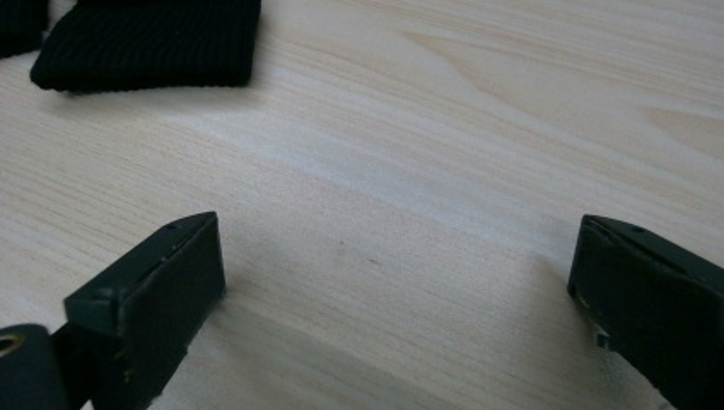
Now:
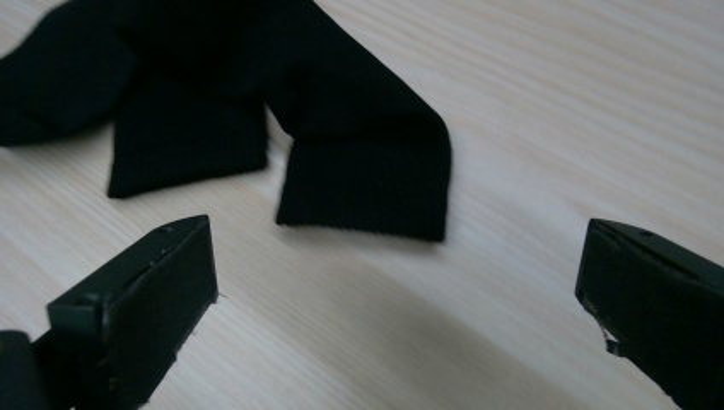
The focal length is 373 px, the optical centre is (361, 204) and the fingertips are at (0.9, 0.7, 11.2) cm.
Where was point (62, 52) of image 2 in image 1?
out of view
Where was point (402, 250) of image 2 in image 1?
[209, 101]
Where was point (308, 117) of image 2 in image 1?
out of view
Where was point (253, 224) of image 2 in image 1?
[16, 103]
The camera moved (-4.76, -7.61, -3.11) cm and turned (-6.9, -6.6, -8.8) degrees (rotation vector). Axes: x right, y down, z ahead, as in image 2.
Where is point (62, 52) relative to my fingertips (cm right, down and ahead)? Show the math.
Match in image 1: out of view, so can't triangulate
Depth by eye: about 20.0 cm
Right of the camera: about -16.2 cm
Down from the camera: about -8.3 cm
Offset = (right, down, depth) - fingertips = (-16.2, -8.3, 20.0) - (0.9, 0.7, 11.2) = (-17.1, -9.0, 8.8) cm
Between the fingers? no
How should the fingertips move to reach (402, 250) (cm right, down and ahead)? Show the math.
Match in image 1: (209, 101)
Lens distortion: small
Without the rotation = (209, 101) rotated by (6.9, 6.6, 8.8) degrees = (272, 36)
Shift in y = 36 - 250 = -214 px
Pixels from centre = 36 - 204 = -168 px
Depth = (focal length * move down - pixels from centre * move ahead) / shift = (373 * (-7.61) - (-168) * (-3.11)) / (-214) = (-2838.53 - 522.48) / (-214) = -3361.01 / (-214) = 15.7 cm
Right of the camera = (x - centre x) * depth / focal length = (402 - 361) * 15.7 / 373 = 1.7 cm
Down from the camera = (y - centre y) * depth / focal length = (250 - 204) * 15.7 / 373 = 1.9 cm
Offset = (right, down, depth) - fingertips = (1.7, 1.9, 15.7) - (0.9, 0.7, 11.2) = (0.8, 1.2, 4.5) cm
Between the fingers? no
